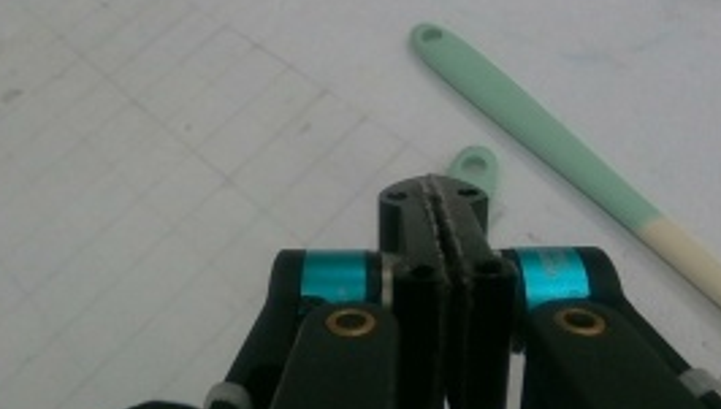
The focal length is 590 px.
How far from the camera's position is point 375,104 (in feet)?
0.672

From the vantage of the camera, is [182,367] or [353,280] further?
[182,367]

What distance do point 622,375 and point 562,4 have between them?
185 mm

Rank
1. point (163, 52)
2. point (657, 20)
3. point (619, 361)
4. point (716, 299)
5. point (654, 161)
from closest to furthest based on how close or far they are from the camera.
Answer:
point (619, 361) → point (716, 299) → point (654, 161) → point (657, 20) → point (163, 52)

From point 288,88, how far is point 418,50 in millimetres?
49

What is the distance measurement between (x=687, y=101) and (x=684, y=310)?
7.1cm

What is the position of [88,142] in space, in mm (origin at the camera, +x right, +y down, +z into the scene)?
(-100, -23, 218)

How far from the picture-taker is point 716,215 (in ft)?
0.542

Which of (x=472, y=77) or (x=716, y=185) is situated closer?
(x=716, y=185)

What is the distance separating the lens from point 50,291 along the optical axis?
18.8cm

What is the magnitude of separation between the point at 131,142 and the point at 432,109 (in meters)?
0.109

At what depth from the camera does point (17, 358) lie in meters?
0.178

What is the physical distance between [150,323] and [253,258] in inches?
1.41

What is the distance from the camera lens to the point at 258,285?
17.7 cm

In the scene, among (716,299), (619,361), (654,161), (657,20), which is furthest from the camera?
(657,20)

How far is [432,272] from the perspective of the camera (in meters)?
0.077

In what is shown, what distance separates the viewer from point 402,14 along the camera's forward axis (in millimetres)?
225

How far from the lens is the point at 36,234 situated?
0.200m

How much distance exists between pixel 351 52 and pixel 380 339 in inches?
6.72

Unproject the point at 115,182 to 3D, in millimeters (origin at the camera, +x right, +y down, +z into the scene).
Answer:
(-85, -8, 206)

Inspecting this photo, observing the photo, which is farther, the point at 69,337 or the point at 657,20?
the point at 657,20

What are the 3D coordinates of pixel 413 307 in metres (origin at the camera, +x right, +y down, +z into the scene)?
(0.007, 0.013, 0.076)

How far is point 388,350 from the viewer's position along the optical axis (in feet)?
0.204
